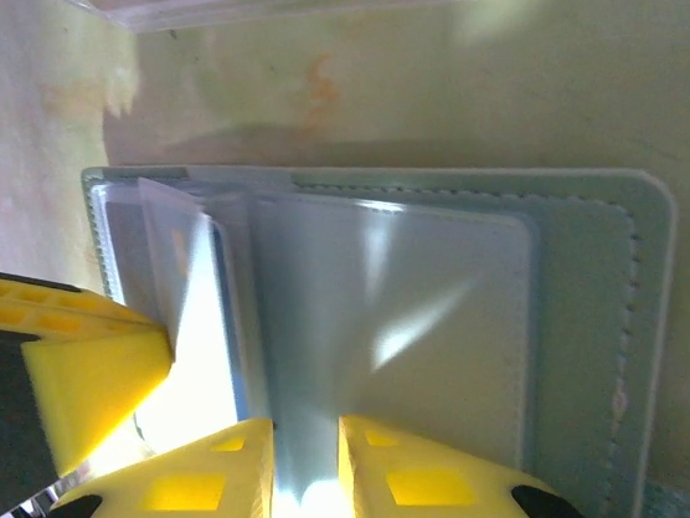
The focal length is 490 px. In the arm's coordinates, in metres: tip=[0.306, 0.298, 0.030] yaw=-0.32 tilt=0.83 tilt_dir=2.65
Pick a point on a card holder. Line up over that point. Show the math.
Card holder: at (591, 324)
Going straight down, the gripper lands at: (350, 410)
Error right in the image ≈ 0.041 m
Error up in the image ≈ 0.033 m
Image right, in the arm's axes = (cos(yaw), sin(yaw)) = (cos(-0.32), sin(-0.32)) = (0.949, -0.315)
Image up, in the arm's axes = (-sin(yaw), cos(yaw)) = (0.315, 0.949)
Move = error right × image right + error up × image up = 0.041 × (0.949, -0.315) + 0.033 × (0.315, 0.949) = (0.049, 0.018) m
Target = tip + move = (0.306, 0.298) + (0.049, 0.018) = (0.355, 0.316) m
Distance to move = √(0.049² + 0.018²) = 0.052 m
Already lined up (within 0.02 m)? 0.052 ≥ 0.02, so no
